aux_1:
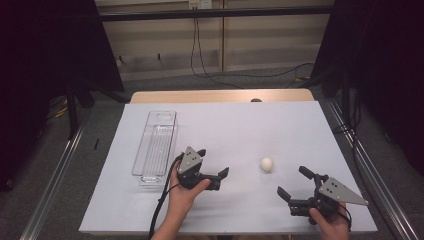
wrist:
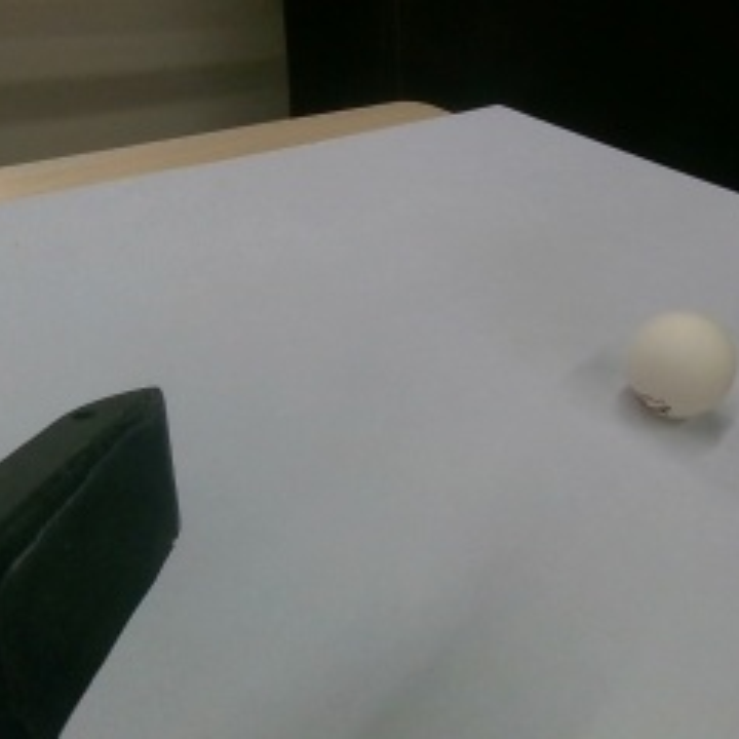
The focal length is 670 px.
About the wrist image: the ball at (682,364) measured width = 40 millimeters
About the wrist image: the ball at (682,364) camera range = 233 millimeters
